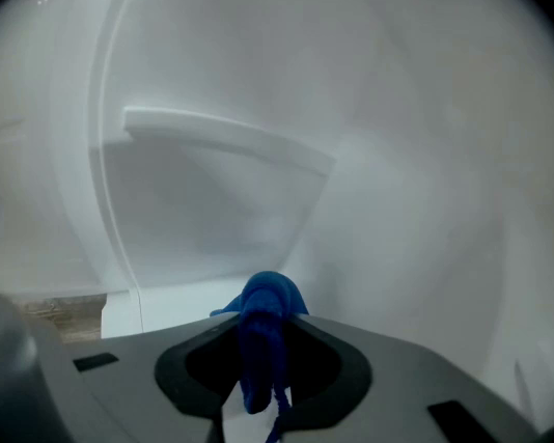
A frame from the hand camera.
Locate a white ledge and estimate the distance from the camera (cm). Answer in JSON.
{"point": [228, 138], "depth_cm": 8.7}
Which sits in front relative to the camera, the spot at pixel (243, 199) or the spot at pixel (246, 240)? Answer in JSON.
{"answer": "spot at pixel (243, 199)"}
